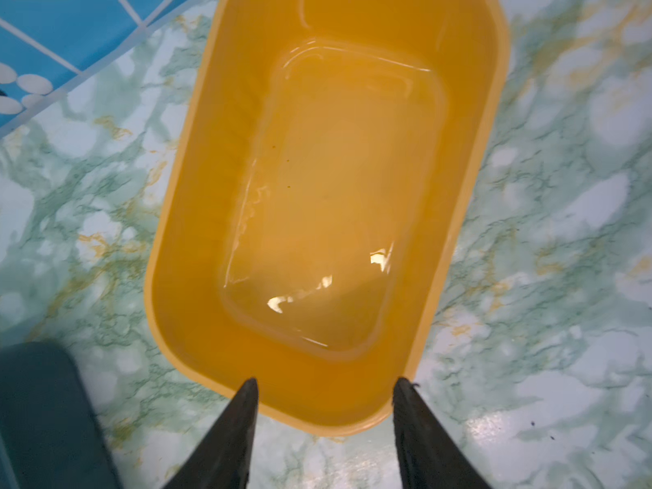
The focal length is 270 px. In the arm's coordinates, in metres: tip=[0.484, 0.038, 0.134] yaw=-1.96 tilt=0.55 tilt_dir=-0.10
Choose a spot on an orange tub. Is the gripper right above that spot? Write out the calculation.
Orange tub: pixel (333, 139)
Spot straight below the gripper: (345, 319)
Gap right in the image ≈ -0.008 m
Gap up in the image ≈ 0.130 m
Image right, in the arm's axes = (cos(yaw), sin(yaw)) = (cos(-1.96), sin(-1.96)) = (-0.379, -0.925)
Image up, in the arm's axes = (-sin(yaw), cos(yaw)) = (0.925, -0.379)
Move = gap right * image right + gap up * image up = -0.008 * (-0.379, -0.925) + 0.130 * (0.925, -0.379) = (0.123, -0.042) m
Target = tip + move = (0.484, 0.038) + (0.123, -0.042) = (0.607, -0.004) m
Distance to move = sqrt(0.123^2 + (-0.042)^2) = 0.130 m
Lined up (within 0.02 m)? 0.130 >= 0.02, so no
